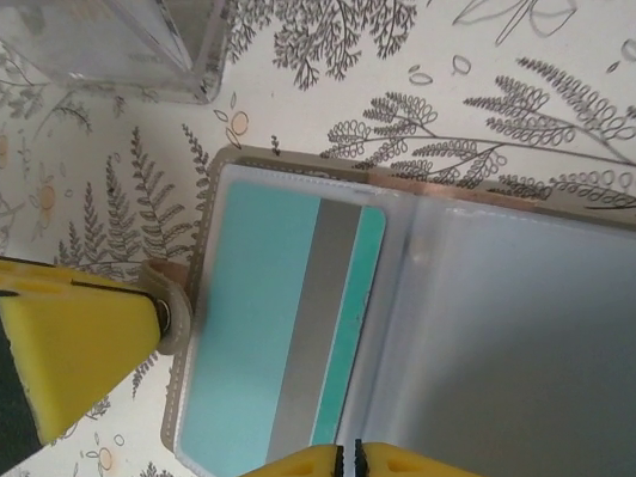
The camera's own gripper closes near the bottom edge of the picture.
In the wrist camera view, aligning the jaws with the teal card at (257, 323) takes a move of 2.5 cm left and 0.8 cm up.
Measured from the camera, the teal card at (257, 323) is 12.9 cm away.
